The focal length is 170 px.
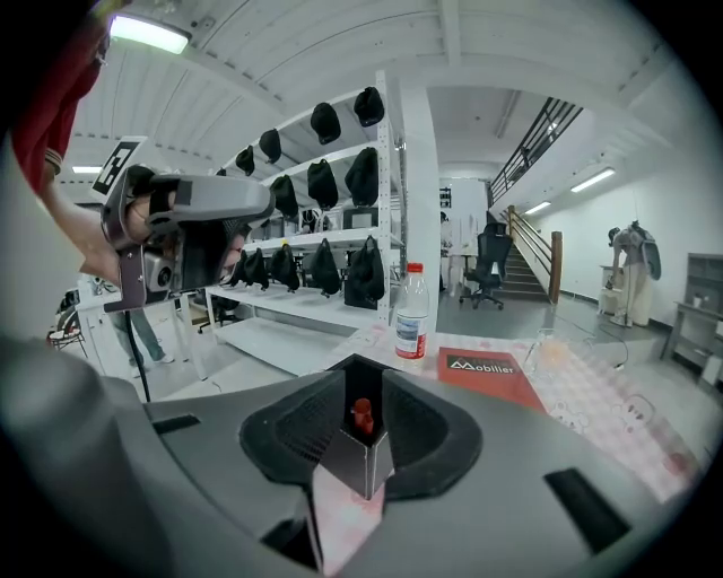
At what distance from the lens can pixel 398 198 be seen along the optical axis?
115.5cm

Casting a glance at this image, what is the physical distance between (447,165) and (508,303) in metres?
5.355

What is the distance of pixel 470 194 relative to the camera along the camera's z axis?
103.92 inches

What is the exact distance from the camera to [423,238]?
1038 millimetres

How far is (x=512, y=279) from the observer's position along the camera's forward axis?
2617 mm

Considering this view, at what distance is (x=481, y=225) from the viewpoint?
2.566 metres

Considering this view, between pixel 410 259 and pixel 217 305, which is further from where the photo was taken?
pixel 217 305

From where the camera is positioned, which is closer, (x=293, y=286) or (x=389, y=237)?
(x=389, y=237)

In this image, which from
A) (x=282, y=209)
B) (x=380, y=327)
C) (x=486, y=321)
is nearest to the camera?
(x=380, y=327)

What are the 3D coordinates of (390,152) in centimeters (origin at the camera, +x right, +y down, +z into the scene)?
(12.4, -63.0, 66.7)

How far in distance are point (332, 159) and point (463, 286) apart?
3.323m

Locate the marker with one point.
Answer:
(363, 416)

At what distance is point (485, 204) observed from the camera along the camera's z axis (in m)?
2.467

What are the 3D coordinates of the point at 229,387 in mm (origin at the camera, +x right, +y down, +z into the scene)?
(-1024, 767, 991)

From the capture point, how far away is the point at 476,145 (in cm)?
371.9

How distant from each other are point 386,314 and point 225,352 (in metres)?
1.786

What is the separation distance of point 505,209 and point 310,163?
5.507 m

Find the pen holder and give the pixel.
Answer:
(365, 461)

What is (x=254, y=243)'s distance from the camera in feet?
3.345
